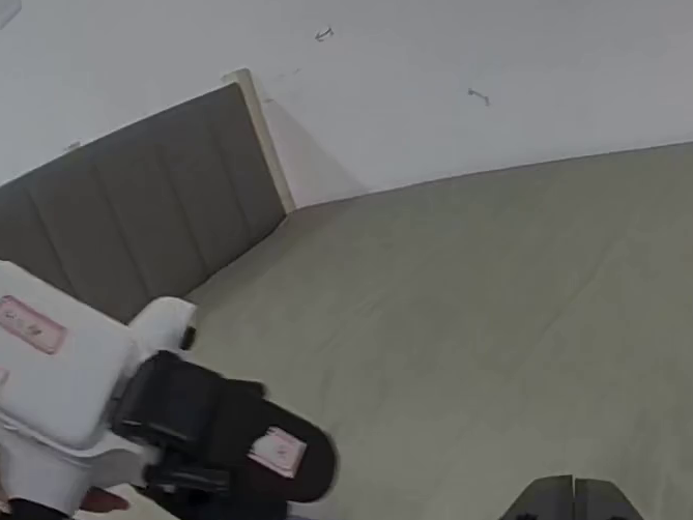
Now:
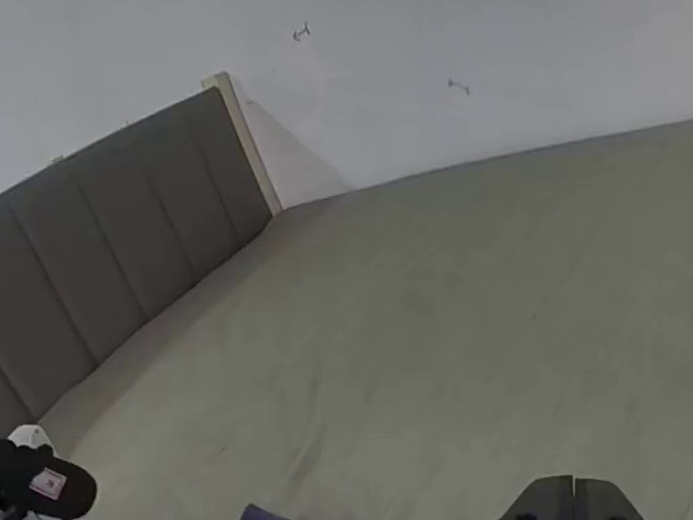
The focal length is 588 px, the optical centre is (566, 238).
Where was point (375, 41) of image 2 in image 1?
[397, 47]
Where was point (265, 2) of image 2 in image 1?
[290, 2]
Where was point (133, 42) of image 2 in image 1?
[155, 35]
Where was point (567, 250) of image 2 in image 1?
[580, 263]
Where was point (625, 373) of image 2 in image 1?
[634, 387]
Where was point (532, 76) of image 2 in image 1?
[552, 89]
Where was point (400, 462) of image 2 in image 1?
[410, 464]
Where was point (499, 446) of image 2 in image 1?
[509, 453]
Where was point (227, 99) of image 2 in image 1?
[246, 96]
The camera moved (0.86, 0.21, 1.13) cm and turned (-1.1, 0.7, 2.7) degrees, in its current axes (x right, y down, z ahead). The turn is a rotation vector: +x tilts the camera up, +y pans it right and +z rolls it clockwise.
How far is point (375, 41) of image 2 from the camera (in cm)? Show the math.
Match in image 1: (397, 47)
Lens distortion: too large to triangulate
Depth ≈ 118.1 cm
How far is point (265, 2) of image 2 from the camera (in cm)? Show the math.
Match in image 1: (290, 2)
Lens distortion: too large to triangulate
Depth ≈ 117.3 cm
